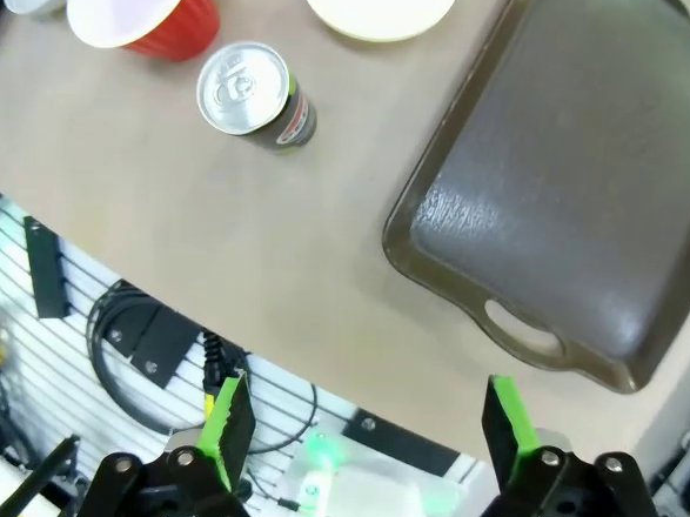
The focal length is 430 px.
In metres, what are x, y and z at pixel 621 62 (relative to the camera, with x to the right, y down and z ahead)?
(0.238, -0.173, 0.290)

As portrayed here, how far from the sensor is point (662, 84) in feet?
0.948

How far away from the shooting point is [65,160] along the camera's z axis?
33.6cm

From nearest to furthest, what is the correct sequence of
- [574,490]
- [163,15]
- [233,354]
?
[574,490] < [163,15] < [233,354]

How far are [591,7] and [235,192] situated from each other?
348mm

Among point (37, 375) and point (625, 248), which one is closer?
point (625, 248)

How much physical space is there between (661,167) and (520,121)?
0.146m

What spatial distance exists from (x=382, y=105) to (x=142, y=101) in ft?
0.670

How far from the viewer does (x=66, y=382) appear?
0.538 metres

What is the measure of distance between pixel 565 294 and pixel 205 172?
31.6cm

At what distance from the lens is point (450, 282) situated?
0.321 meters

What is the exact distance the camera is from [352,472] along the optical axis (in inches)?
19.85

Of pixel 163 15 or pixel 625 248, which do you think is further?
pixel 625 248

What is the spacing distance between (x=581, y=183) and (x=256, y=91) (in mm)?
261

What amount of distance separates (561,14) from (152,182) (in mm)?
376

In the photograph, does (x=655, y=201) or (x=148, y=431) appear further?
(x=148, y=431)

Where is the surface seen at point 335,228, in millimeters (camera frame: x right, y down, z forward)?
(-7, -23, 333)

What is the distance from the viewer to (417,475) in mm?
512

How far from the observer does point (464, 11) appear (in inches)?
11.69

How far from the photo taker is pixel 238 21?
12.17 inches

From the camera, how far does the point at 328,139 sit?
1.056 ft

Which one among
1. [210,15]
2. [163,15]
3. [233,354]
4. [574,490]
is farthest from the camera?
[233,354]

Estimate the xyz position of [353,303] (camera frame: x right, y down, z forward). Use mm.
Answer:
(7, 36, 342)
